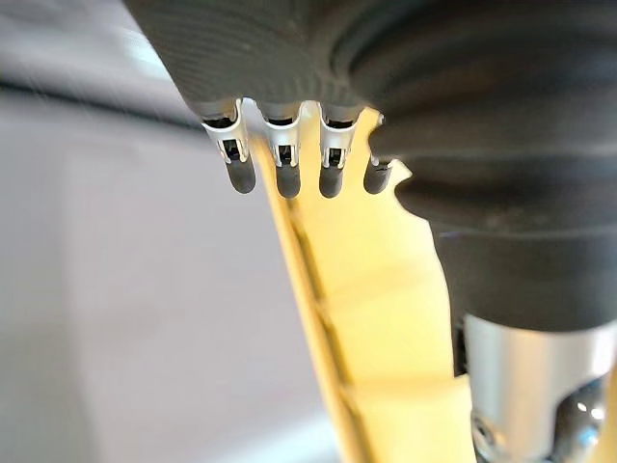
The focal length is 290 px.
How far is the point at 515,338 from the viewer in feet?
0.206

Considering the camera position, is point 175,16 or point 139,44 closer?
point 175,16

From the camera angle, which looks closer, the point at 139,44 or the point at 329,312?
the point at 329,312

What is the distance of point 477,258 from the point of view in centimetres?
6.2

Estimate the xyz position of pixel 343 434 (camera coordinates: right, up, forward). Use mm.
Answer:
(12, -86, 130)

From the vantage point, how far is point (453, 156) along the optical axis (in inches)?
2.24

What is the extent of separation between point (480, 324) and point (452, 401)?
0.206 feet

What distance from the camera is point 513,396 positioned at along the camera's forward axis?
0.213 ft

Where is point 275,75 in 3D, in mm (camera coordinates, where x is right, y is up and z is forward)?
(-11, 43, 77)

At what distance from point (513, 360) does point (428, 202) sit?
0.039m

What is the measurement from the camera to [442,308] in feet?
0.526

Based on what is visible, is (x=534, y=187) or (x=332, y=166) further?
(x=332, y=166)

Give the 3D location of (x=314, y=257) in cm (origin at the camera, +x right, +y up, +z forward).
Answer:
(-0.2, -1.1, 20.0)

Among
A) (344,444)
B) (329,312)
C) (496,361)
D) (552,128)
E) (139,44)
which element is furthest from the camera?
(139,44)

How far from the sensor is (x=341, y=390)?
13.3 cm

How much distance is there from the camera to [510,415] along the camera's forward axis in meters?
0.066

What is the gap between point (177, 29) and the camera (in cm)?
6.5

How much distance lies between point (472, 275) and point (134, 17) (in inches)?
3.67

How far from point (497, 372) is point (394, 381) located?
64 millimetres

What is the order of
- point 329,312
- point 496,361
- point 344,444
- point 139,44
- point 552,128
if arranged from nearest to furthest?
point 552,128 → point 496,361 → point 344,444 → point 329,312 → point 139,44

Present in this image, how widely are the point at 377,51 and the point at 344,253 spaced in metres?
0.141

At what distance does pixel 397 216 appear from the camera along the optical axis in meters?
0.176

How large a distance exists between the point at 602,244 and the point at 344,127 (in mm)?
102
